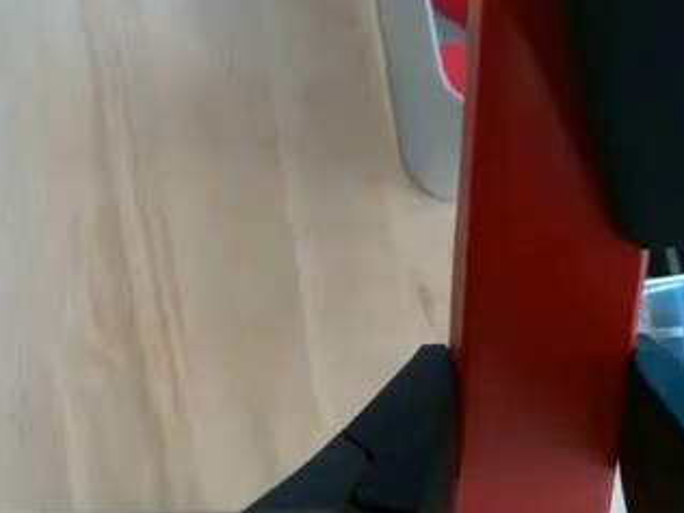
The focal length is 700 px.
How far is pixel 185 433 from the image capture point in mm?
279

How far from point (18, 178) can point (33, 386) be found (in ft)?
0.246

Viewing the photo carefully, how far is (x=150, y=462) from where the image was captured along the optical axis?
0.898ft

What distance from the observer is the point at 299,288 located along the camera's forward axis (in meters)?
0.301

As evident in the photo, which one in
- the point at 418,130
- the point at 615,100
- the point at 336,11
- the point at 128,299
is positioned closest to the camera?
the point at 615,100

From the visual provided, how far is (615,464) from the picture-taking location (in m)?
0.081

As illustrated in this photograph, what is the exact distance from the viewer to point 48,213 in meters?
0.277

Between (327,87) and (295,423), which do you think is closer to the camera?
(295,423)

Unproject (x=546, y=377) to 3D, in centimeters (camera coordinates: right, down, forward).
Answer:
(2.7, 1.6, 9.0)

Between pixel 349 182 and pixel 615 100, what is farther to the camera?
pixel 349 182

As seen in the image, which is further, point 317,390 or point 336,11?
point 336,11

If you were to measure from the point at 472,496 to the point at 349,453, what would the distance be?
0.033 metres

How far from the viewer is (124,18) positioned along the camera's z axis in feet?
0.977

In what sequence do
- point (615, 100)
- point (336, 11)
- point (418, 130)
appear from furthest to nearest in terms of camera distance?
1. point (336, 11)
2. point (418, 130)
3. point (615, 100)

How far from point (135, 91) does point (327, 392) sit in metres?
0.143

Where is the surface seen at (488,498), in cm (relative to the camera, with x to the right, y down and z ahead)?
(2.0, 3.4, 9.6)

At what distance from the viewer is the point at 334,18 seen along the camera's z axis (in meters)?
0.327

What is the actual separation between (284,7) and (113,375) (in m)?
0.171

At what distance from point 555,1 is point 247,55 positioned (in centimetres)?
25.0

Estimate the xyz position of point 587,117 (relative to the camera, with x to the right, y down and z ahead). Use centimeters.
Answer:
(2.8, -1.6, 7.7)

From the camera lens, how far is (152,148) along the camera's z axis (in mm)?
292

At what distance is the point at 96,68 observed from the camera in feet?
0.954

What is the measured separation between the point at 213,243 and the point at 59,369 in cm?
7.1
